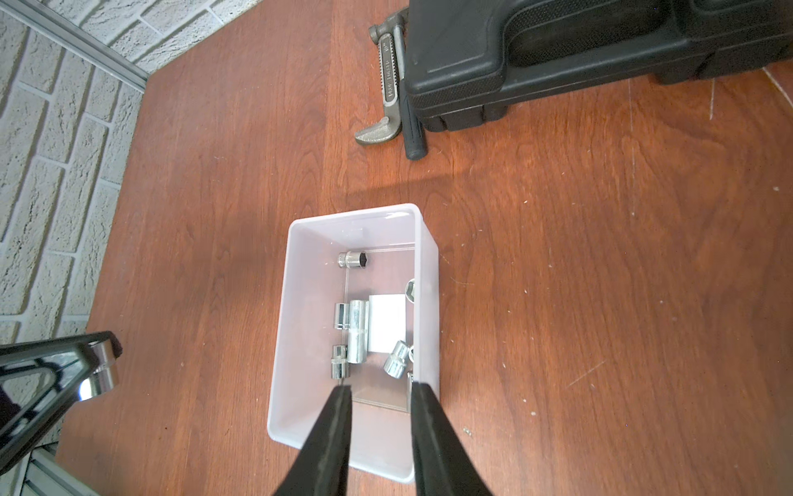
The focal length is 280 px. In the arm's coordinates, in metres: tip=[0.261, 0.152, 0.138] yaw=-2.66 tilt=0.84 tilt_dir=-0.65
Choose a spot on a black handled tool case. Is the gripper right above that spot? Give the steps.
Black handled tool case: at (494, 54)
Going straight down, the gripper lands at: (460, 362)
Gap right in the image ≈ 0.048 m
Gap up in the image ≈ 0.186 m
Image right, in the arm's axes = (cos(yaw), sin(yaw)) = (cos(-2.66), sin(-2.66)) = (-0.886, -0.463)
Image up, in the arm's axes = (-sin(yaw), cos(yaw)) = (0.463, -0.886)
Move = gap right * image right + gap up * image up = 0.048 * (-0.886, -0.463) + 0.186 * (0.463, -0.886) = (0.044, -0.187) m
New position = tip + move = (0.261, 0.152) + (0.044, -0.187) = (0.305, -0.035) m
Length of the move = sqrt(0.044^2 + (-0.187)^2) = 0.192 m
Lined up (within 0.02 m)? 0.192 >= 0.02, so no
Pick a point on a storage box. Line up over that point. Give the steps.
Storage box: at (386, 231)
Going straight down, the gripper lands at: (460, 362)
Gap right in the image ≈ -0.044 m
Gap up in the image ≈ 0.092 m
Image right, in the arm's axes = (cos(yaw), sin(yaw)) = (cos(-2.66), sin(-2.66)) = (-0.886, -0.463)
Image up, in the arm's axes = (-sin(yaw), cos(yaw)) = (0.463, -0.886)
Move = gap right * image right + gap up * image up = -0.044 * (-0.886, -0.463) + 0.092 * (0.463, -0.886) = (0.082, -0.061) m
New position = tip + move = (0.261, 0.152) + (0.082, -0.061) = (0.343, 0.091) m
Length of the move = sqrt(0.082^2 + (-0.061)^2) = 0.102 m
Already lined up (within 0.02 m)? 0.102 >= 0.02, so no
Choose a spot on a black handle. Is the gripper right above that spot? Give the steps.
Black handle: at (411, 126)
Going straight down, the gripper lands at: (460, 362)
Gap right in the image ≈ -0.030 m
Gap up in the image ≈ 0.194 m
Image right, in the arm's axes = (cos(yaw), sin(yaw)) = (cos(-2.66), sin(-2.66)) = (-0.886, -0.463)
Image up, in the arm's axes = (-sin(yaw), cos(yaw)) = (0.463, -0.886)
Move = gap right * image right + gap up * image up = -0.030 * (-0.886, -0.463) + 0.194 * (0.463, -0.886) = (0.116, -0.158) m
New position = tip + move = (0.261, 0.152) + (0.116, -0.158) = (0.377, -0.006) m
Length of the move = sqrt(0.116^2 + (-0.158)^2) = 0.196 m
Lined up (within 0.02 m)? 0.196 >= 0.02, so no
